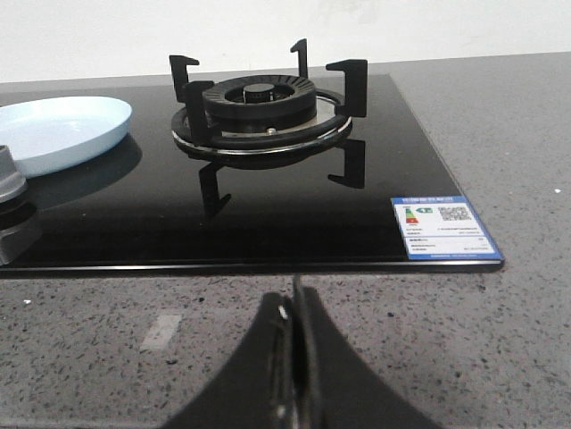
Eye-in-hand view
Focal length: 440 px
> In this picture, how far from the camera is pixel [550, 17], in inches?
Approximately 24.7 in
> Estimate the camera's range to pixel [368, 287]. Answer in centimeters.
Approximately 22.2 cm
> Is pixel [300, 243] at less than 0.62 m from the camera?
Yes
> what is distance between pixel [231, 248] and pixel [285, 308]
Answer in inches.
Approximately 6.0 in
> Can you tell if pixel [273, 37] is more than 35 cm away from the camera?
Yes
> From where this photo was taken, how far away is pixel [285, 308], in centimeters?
Approximately 10.0 cm
